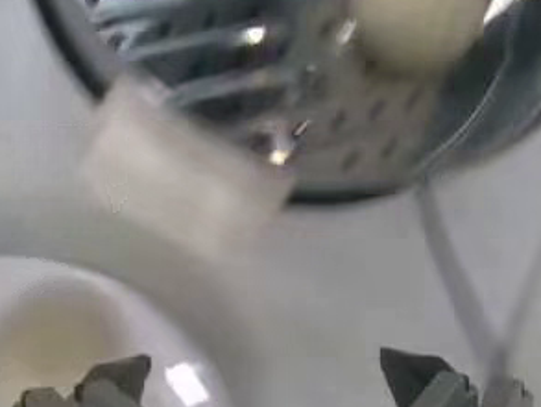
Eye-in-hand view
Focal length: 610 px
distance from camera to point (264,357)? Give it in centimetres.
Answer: about 45.3 centimetres
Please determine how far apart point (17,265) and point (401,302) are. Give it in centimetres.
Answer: about 29.2 centimetres
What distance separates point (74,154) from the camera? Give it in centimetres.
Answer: about 43.4 centimetres
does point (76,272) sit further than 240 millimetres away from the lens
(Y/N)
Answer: Y
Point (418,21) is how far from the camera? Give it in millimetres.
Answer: about 316 millimetres
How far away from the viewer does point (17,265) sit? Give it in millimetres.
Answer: about 390 millimetres
